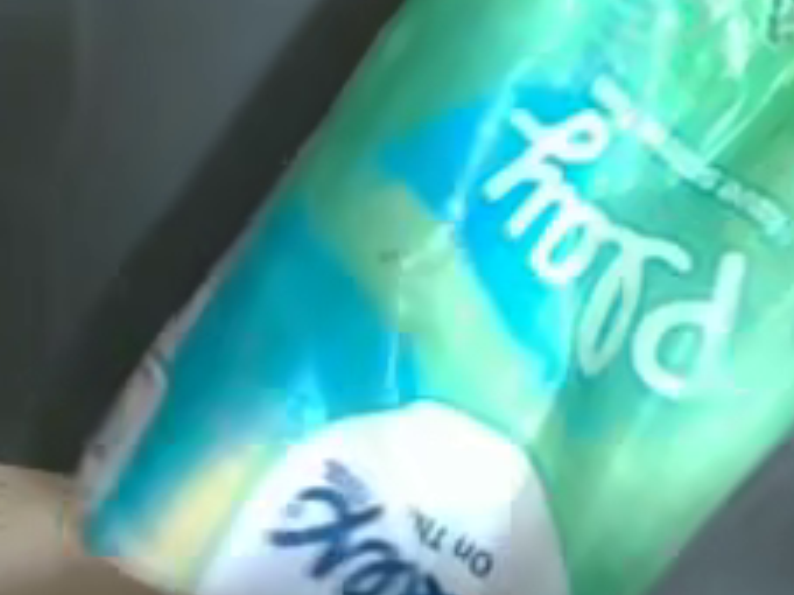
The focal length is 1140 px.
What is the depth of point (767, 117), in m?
0.09
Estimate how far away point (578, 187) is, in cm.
8.4
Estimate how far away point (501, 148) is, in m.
0.08
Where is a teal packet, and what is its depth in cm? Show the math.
Pixel: (659, 162)
Edge pixels: (319, 129), (746, 474)
Span in pixels = sqrt((746 - 319)^2 + (474 - 129)^2) = 549 px
Real span ≈ 4.4 cm
Depth = focal length * real span / span in pixels = 1140 * 4.4 / 549 = 9.1 cm
